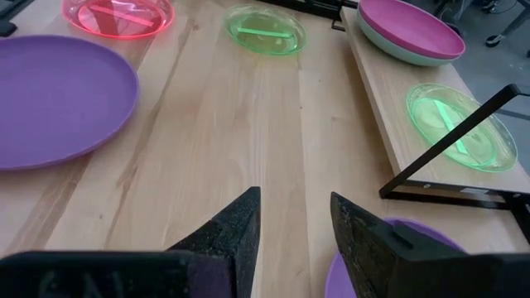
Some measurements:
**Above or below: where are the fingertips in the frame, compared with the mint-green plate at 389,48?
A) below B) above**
A

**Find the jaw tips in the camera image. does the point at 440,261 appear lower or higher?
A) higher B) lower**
B

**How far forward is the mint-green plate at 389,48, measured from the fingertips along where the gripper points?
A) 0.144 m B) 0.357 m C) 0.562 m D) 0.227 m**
B

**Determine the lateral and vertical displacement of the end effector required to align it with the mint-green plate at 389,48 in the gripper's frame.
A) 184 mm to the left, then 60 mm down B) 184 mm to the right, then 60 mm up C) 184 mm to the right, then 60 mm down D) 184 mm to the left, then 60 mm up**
B

